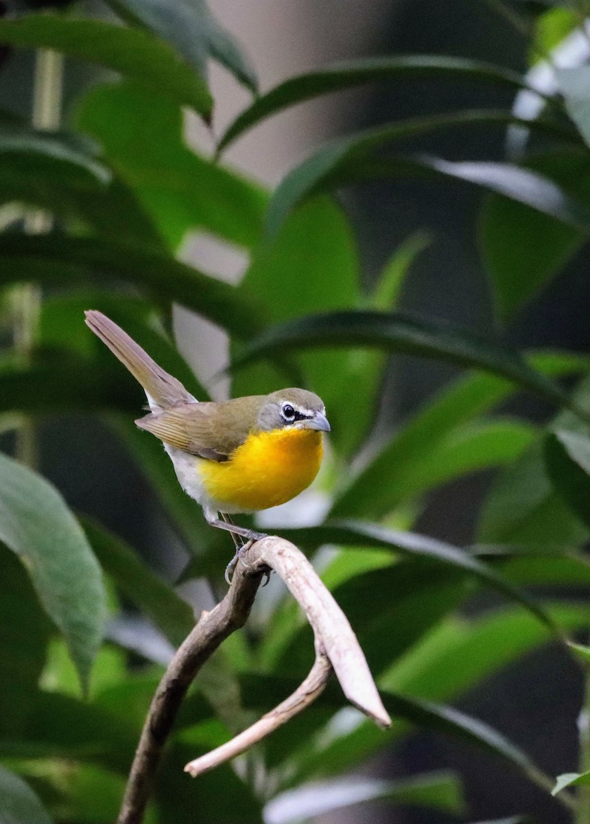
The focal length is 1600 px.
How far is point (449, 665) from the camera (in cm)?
124.9
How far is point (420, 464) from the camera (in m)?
1.189
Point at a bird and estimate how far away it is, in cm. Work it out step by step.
Position in the image: (226, 438)
Endpoints: (85, 314), (302, 490)
Apparent span = sqrt((302 - 85)^2 + (490 - 314)^2) = 279 px
True span: about 15.6 cm
Depth = focal length * true span / apparent span = 1600 * 15.6 / 279 = 89.5 cm
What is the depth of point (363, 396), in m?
1.253
